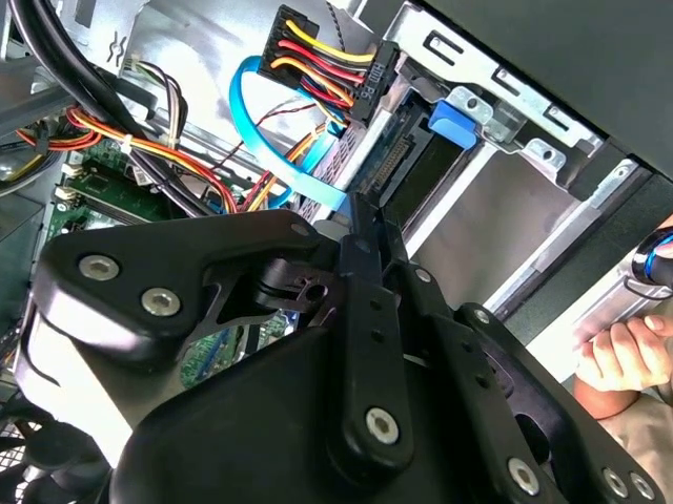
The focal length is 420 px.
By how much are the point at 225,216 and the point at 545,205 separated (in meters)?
0.141

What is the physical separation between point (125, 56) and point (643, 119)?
0.769 feet

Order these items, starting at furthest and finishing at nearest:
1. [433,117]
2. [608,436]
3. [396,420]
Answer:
[433,117] → [608,436] → [396,420]

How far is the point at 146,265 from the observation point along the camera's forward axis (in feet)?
0.255

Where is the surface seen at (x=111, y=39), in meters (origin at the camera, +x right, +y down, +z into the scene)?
(-0.117, -0.110, 0.215)

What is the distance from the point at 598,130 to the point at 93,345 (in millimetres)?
153

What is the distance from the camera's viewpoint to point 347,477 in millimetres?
61

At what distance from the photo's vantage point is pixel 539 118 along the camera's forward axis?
0.439ft

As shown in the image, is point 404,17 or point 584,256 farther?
point 584,256

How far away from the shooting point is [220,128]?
0.984 ft

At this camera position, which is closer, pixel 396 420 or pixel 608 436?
pixel 396 420

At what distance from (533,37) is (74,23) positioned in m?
0.219

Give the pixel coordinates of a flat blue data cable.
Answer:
(265, 154)

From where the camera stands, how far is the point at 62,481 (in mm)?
299

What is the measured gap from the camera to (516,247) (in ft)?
0.604

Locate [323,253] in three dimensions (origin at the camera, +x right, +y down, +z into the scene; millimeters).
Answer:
(-3, 1, 119)

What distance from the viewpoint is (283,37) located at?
136 mm

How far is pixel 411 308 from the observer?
111mm
